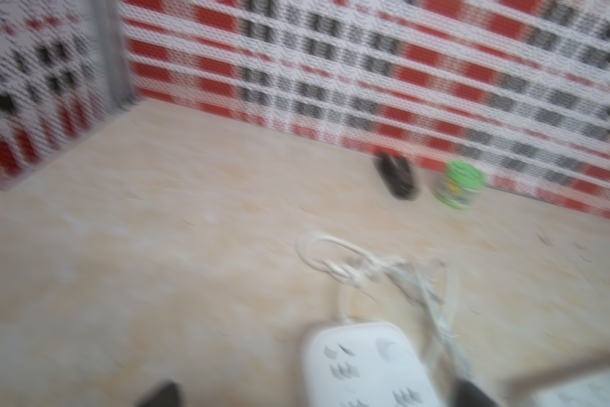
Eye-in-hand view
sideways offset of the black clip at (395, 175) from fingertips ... right: 5.5 in
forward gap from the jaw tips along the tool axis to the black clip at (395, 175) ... 15.7 in
